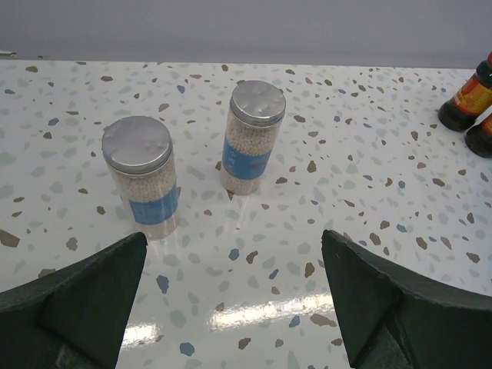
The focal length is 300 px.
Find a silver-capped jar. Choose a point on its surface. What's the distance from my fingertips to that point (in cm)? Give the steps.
Where the fingertips would meet: at (234, 236), depth: about 14.8 cm
Silver-capped jar: at (137, 144), depth: about 25.4 cm
Ahead = object depth - fingertip depth = 25.4 - 14.8 = 10.6 cm
Right of the fingertips: about -8.9 cm
Down from the fingertips: about -6.1 cm
Total distance = sqrt(ahead^2 + right^2 + down^2) = sqrt(10.6^2 + (-8.9)^2 + (-6.1)^2) = 15.1 cm
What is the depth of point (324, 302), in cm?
35.4
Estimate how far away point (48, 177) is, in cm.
38.5
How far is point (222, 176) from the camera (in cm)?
40.9
